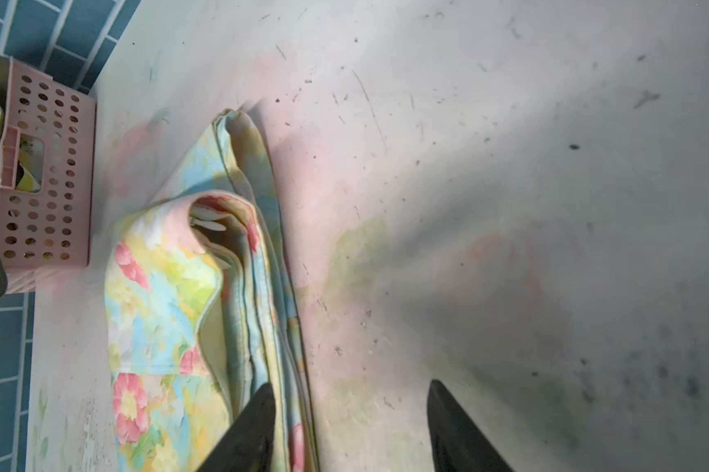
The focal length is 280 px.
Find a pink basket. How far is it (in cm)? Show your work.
Location: (41, 223)
Edges: (39, 267), (49, 76)
Span in pixels = sqrt((49 - 39)**2 + (267 - 76)**2) = 191 px
Physical span ~ 23.7 cm
Depth = focal length * physical span / span in pixels = 280 * 23.7 / 191 = 34.7 cm
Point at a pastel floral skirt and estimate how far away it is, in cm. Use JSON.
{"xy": [205, 337], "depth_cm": 15.0}
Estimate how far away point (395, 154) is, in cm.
13.1
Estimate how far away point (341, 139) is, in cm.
15.0
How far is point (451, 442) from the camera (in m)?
0.077
